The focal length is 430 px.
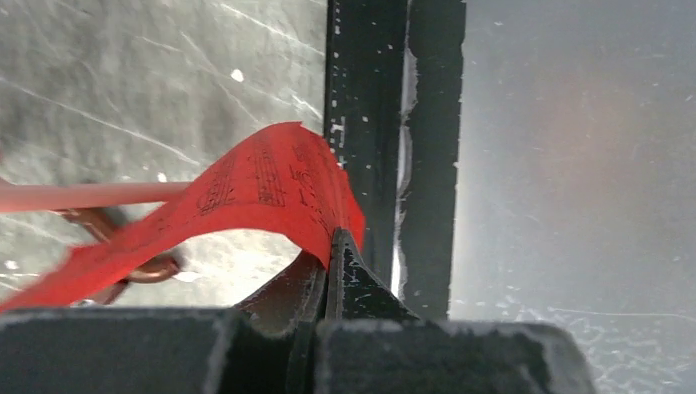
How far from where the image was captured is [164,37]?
348 millimetres

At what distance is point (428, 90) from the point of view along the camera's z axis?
0.376 meters

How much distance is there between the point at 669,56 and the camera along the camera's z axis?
400mm

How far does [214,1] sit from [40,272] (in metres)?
0.268

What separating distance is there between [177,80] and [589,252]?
41.1 centimetres

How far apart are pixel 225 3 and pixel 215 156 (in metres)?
0.126

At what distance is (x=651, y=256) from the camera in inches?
16.87

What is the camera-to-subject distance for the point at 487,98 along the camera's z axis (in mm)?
384

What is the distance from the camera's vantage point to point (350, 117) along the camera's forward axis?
1.226 feet

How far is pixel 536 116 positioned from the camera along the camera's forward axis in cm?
39.2

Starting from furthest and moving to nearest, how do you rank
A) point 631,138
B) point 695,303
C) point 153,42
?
point 695,303 > point 631,138 > point 153,42

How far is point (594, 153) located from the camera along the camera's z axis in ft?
1.328

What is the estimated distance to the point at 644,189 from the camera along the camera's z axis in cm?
41.7

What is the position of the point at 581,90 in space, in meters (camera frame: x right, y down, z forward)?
(0.217, -0.099, 0.394)

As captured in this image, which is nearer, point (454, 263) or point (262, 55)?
point (262, 55)

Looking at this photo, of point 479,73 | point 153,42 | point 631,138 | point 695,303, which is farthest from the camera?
point 695,303

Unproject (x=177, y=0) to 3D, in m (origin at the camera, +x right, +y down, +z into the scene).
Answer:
(-0.138, -0.159, 0.345)

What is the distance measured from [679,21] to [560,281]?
0.271m

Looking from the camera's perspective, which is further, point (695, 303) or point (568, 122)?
point (695, 303)

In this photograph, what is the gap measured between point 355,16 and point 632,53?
0.264m

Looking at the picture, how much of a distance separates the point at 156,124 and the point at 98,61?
0.066m

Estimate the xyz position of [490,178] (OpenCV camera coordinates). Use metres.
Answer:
(0.131, -0.017, 0.395)
